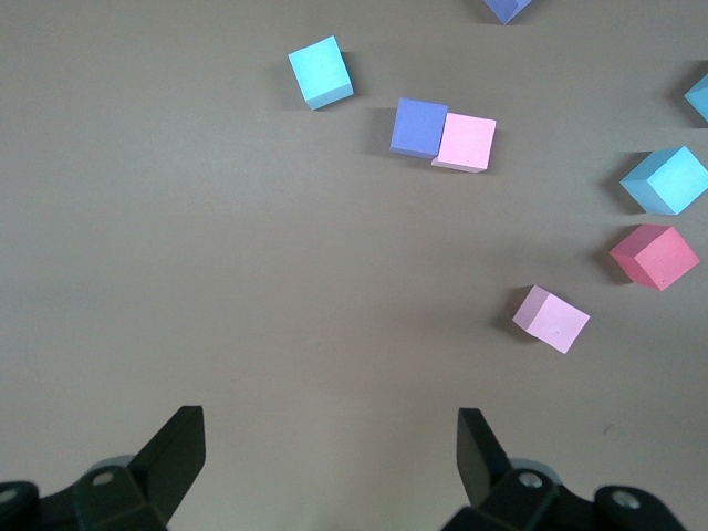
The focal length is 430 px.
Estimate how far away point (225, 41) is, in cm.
57.9
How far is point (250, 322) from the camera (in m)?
0.642
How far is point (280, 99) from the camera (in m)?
0.588
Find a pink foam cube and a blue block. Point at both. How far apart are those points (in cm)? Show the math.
Pink foam cube: at (466, 146), depth ~ 53.1 cm
Blue block: at (318, 63), depth ~ 52.5 cm
Gap across the image ~ 20.9 cm
Depth gap = 53.1 - 52.5 = 0.6 cm
Distance = sqrt(gap across the image**2 + depth gap**2) = sqrt(20.9**2 + 0.6**2) = 20.9 cm
